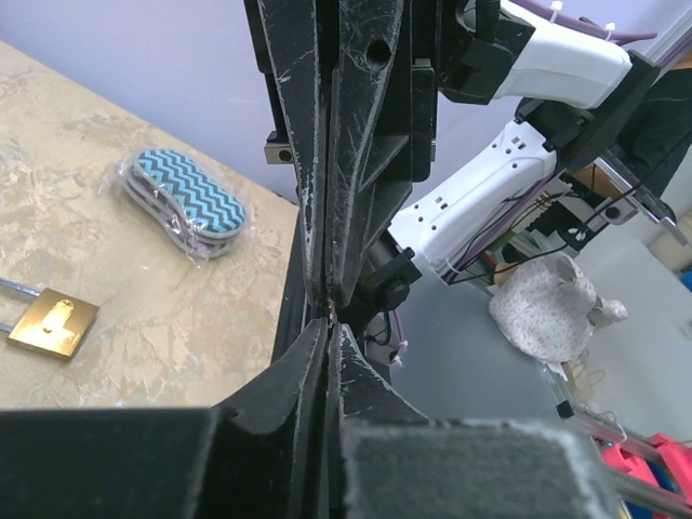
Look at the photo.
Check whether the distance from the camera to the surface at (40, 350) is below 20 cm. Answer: nope
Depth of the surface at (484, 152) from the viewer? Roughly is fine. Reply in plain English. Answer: In this image, the depth of the surface at (484, 152) is roughly 48 cm.
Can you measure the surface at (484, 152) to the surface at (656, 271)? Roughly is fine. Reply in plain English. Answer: The direct distance between the surface at (484, 152) and the surface at (656, 271) works out to 281 cm.
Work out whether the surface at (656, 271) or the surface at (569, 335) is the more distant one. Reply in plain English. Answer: Of the pair the surface at (656, 271) and the surface at (569, 335), the one farther out is the surface at (656, 271).
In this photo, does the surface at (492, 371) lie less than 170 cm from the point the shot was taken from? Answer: yep
